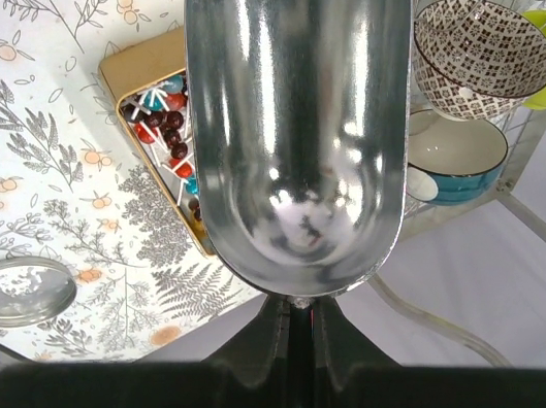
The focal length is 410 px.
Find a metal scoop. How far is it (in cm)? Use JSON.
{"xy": [299, 69], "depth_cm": 10.7}
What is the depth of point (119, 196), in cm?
35.3
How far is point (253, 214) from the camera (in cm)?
11.6
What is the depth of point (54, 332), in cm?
43.0
